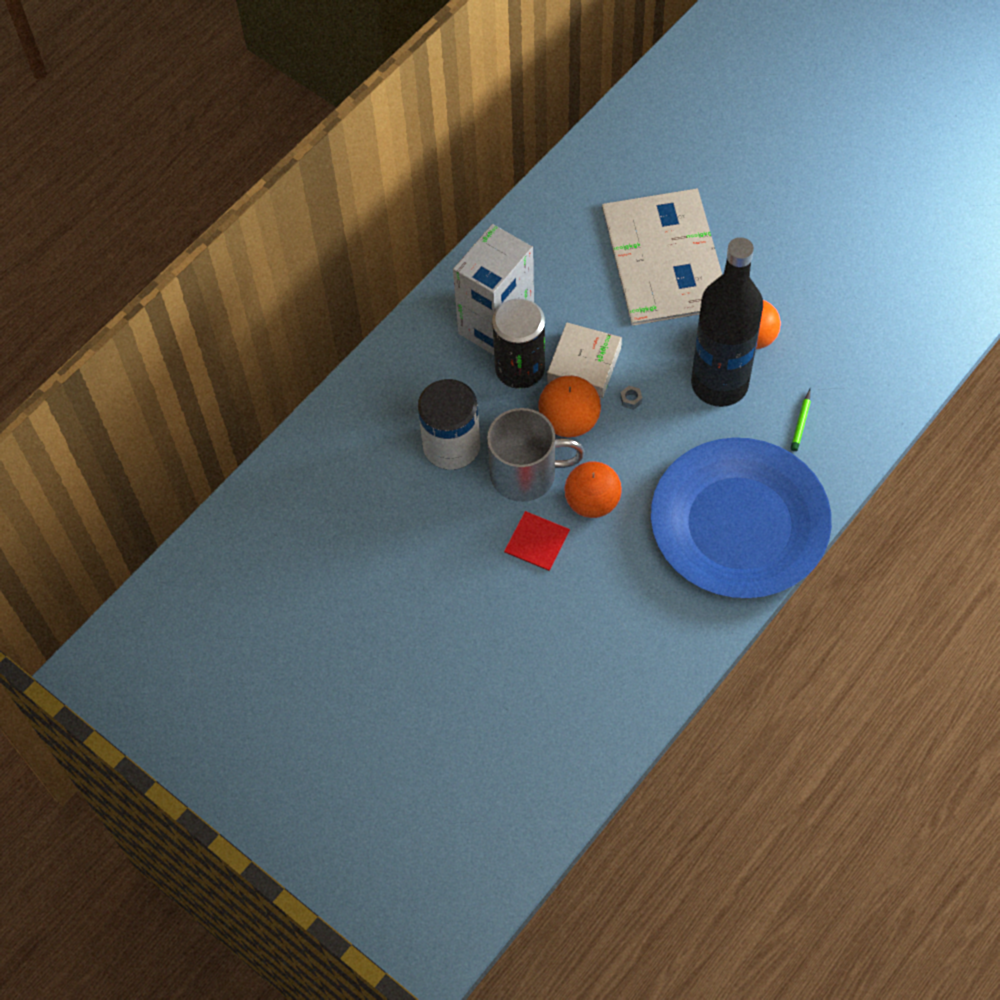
> What's the z-distance of the mug seen at (525, 454) from the camera in feet?
around 7.7 feet
> Distance of the mug seen at (525, 454) relative to the box seen at (491, 282) in feet?
around 0.7 feet
> How far is the box seen at (491, 282) from where the picture was taken in feet?
around 7.5 feet
> Of the surface at (139, 551) and the bottle seen at (728, 330), which sits deeper in the scene?
the surface at (139, 551)
> Less than 5 feet between the lens and the surface at (753, 461)?
no
> I'm trying to figure out if the surface at (11, 275) or the tile seen at (537, 540) is closer to the camera. Which?
the tile seen at (537, 540)
> What depth does the camera see the surface at (236, 943) at in feet?
around 8.8 feet
